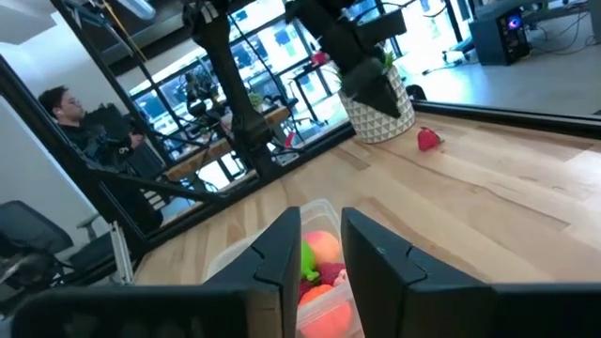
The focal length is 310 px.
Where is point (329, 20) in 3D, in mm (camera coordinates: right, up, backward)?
(39, 194, -399)

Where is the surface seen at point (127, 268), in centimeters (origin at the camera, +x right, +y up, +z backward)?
(-34.8, -20.4, -61.4)

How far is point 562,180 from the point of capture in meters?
0.316

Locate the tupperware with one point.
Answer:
(226, 258)

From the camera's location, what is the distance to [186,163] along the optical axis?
130.5cm

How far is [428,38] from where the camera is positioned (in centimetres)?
384.1

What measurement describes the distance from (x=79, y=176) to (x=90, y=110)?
10.005 ft

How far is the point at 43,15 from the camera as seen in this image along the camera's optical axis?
3036 mm

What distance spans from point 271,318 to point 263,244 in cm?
2.8

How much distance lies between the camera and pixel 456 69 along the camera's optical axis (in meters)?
3.585

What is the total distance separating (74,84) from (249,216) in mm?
3392

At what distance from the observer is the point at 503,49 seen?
9.357 feet

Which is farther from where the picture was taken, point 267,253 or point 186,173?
point 186,173

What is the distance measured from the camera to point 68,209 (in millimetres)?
2587

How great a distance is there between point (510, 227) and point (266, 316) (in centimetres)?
33.2

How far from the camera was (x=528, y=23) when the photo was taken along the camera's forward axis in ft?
9.492

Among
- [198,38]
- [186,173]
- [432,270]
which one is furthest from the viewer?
[186,173]

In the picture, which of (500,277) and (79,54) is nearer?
(500,277)
